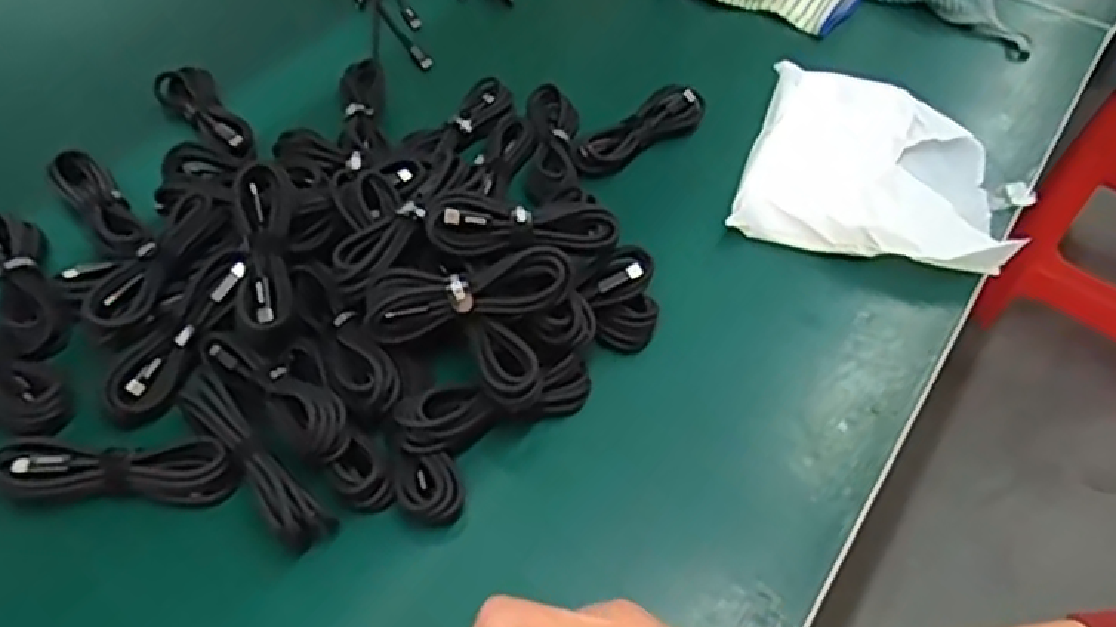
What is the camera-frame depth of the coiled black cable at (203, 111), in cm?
62.3
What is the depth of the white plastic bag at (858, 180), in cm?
61.9
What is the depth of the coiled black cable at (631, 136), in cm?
63.1
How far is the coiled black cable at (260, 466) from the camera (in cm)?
44.6
